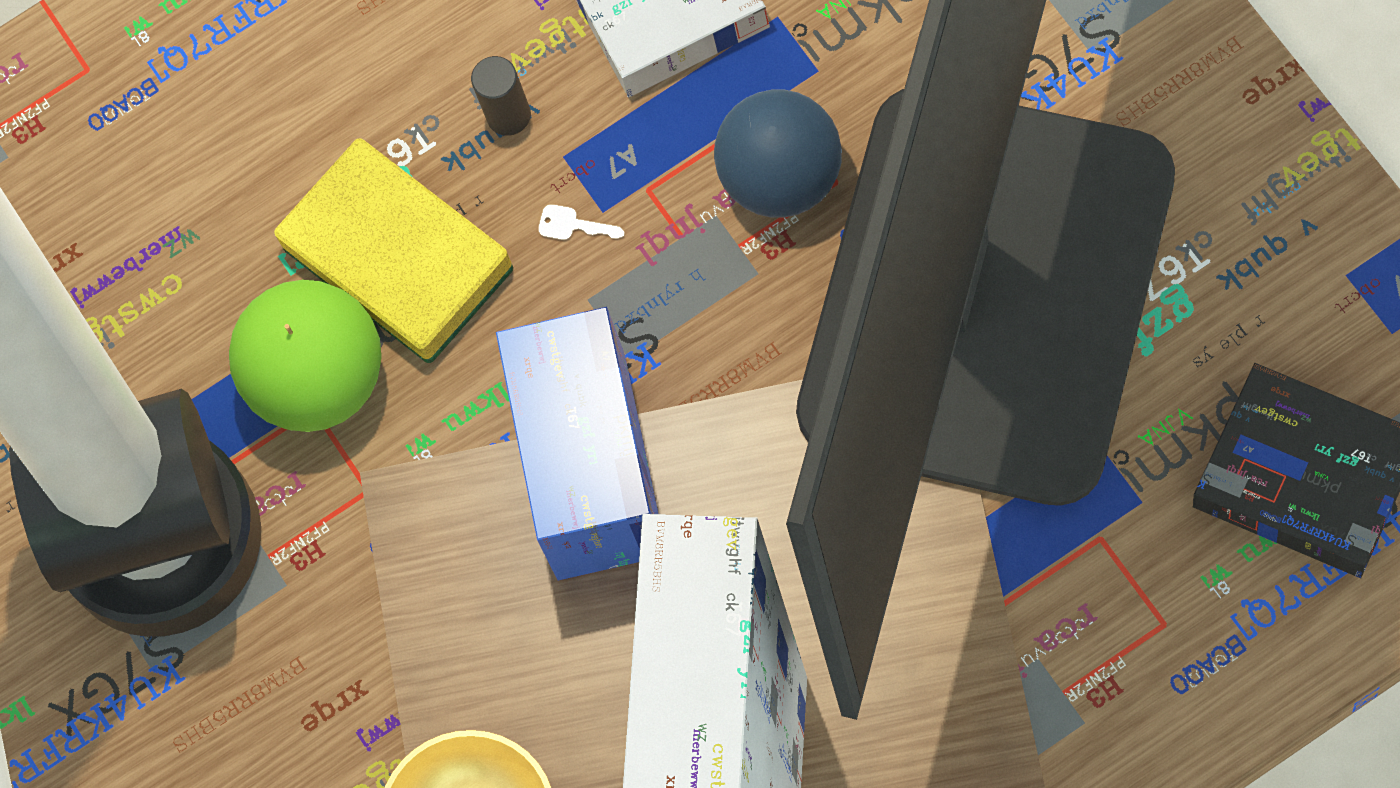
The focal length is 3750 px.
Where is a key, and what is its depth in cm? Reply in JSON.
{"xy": [570, 223], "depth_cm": 209.5}
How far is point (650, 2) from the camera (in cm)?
210.4
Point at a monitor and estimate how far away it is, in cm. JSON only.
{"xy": [1010, 297], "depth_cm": 204.3}
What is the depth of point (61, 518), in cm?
193.6
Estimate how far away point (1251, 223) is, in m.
2.056
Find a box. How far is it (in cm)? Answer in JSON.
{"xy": [578, 441], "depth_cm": 197.0}
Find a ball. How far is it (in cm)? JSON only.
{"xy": [777, 153], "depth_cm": 202.5}
